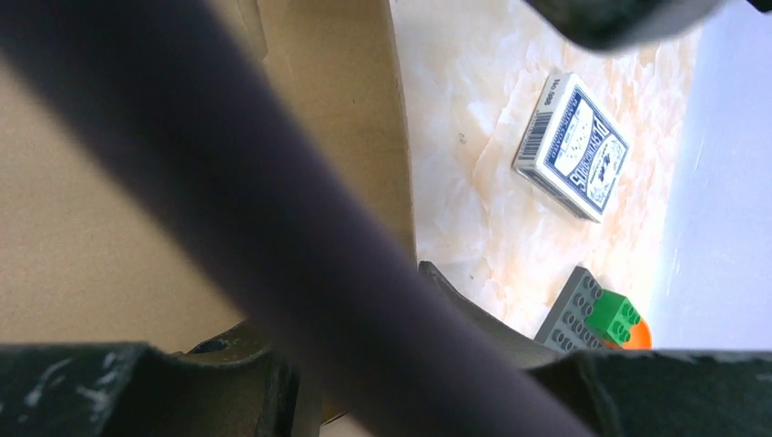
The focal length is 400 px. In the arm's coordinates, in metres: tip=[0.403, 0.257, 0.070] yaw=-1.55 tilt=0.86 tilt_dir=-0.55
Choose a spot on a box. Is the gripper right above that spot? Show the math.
Box: pixel (574, 147)
Spot straight below the gripper: (319, 246)
Error right in the image ≈ 0.166 m
Error up in the image ≈ 0.051 m
Image right, in the arm's axes = (cos(yaw), sin(yaw)) = (cos(-1.55), sin(-1.55)) = (0.021, -1.000)
Image up, in the arm's axes = (-sin(yaw), cos(yaw)) = (1.000, 0.021)
Move = error right × image right + error up × image up = 0.166 × (0.021, -1.000) + 0.051 × (1.000, 0.021) = (0.054, -0.165) m
Goal = tip + move = (0.403, 0.257) + (0.054, -0.165) = (0.457, 0.092) m
Length of the move = √(0.054² + (-0.165)²) = 0.174 m
Lined up (within 0.02 m)? 0.174 ≥ 0.02, so no
